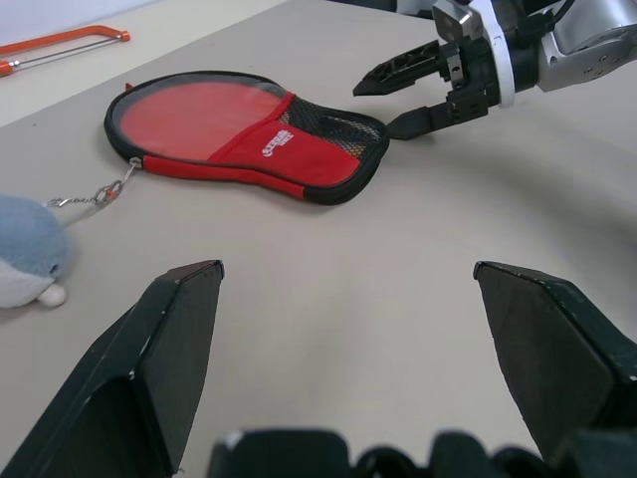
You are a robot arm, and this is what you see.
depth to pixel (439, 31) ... 323 millimetres
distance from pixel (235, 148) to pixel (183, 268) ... 232 millimetres
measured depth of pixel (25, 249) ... 198 millimetres
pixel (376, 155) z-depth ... 307 millimetres
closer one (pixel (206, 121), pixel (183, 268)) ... Pixel (183, 268)
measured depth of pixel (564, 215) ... 294 millimetres
